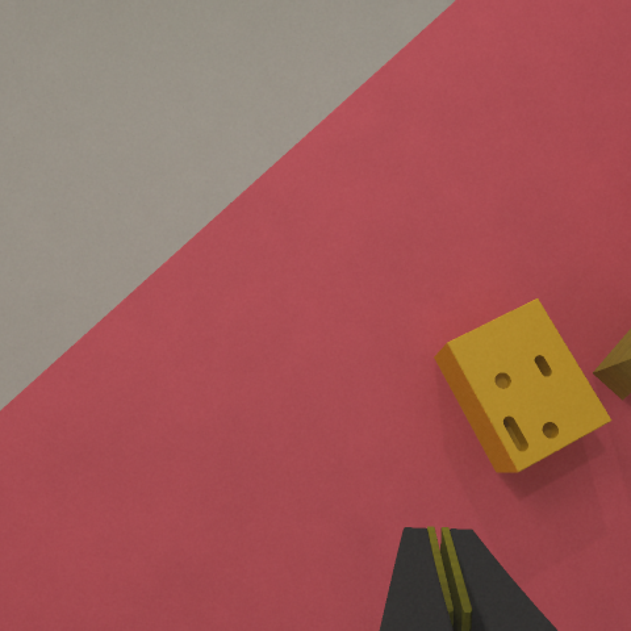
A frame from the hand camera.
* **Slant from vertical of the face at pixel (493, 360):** 90°
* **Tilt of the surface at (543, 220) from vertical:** 90°
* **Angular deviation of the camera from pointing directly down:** 16°
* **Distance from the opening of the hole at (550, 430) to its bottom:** 1 centimeter
